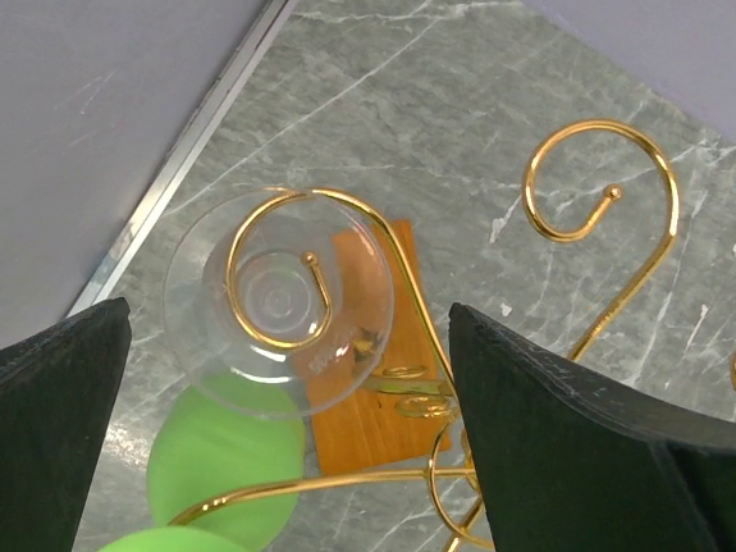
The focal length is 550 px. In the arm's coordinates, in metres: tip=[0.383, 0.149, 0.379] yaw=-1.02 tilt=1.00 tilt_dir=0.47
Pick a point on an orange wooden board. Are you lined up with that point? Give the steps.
Orange wooden board: at (369, 437)
Where the gripper would land, going straight down: (258, 307)
Offset right in the image ≈ 0.099 m
Offset up in the image ≈ -0.114 m
Image right, in the arm's axes = (cos(yaw), sin(yaw)) = (cos(-1.02), sin(-1.02)) = (0.523, -0.852)
Image up, in the arm's axes = (-sin(yaw), cos(yaw)) = (0.852, 0.523)
Move = offset right * image right + offset up * image up = 0.099 * (0.523, -0.852) + (-0.114) * (0.852, 0.523) = (-0.045, -0.144) m
Goal = tip + move = (0.383, 0.149) + (-0.045, -0.144) = (0.338, 0.005) m
Length of the move = sqrt((-0.045)^2 + (-0.144)^2) = 0.151 m
Lined up (within 0.02 m)? 0.151 >= 0.02, so no
